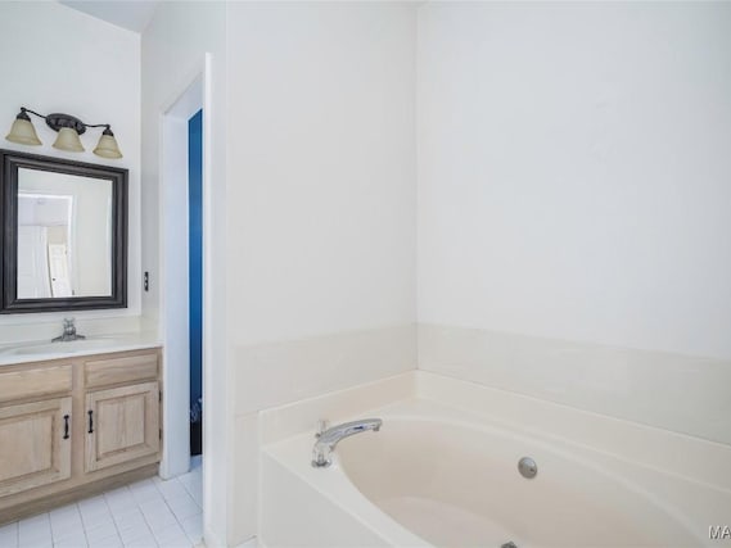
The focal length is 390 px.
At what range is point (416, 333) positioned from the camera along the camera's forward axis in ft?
6.88

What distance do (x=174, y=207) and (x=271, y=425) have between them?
1.39 m

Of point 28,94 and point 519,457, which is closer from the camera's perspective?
point 519,457

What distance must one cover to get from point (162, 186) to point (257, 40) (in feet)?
3.59

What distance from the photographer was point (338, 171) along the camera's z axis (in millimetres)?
1745

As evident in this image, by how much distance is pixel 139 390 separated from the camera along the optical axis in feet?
7.10

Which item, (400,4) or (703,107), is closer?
(703,107)

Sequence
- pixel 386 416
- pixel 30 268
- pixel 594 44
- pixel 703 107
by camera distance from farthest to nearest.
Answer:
pixel 30 268, pixel 386 416, pixel 594 44, pixel 703 107

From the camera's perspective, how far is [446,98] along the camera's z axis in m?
1.95

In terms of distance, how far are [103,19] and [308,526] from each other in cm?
295

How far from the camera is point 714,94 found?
1.19 metres

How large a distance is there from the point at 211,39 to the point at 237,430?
151 centimetres

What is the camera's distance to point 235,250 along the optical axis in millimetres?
1442

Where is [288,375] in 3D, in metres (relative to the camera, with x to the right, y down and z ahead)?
(-0.31, 0.41, 1.59)

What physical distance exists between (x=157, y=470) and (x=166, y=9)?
2.53 metres

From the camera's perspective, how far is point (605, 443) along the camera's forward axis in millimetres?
1403

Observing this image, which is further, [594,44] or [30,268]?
[30,268]

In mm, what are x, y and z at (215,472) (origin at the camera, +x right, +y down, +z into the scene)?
(-581, 774, 1526)

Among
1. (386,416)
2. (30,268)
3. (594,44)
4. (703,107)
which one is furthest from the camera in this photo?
(30,268)

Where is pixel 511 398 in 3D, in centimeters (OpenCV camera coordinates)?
(65, 55, 168)

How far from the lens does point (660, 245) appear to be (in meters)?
1.29

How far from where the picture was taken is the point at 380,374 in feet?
6.32

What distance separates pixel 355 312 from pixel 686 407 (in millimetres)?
1284
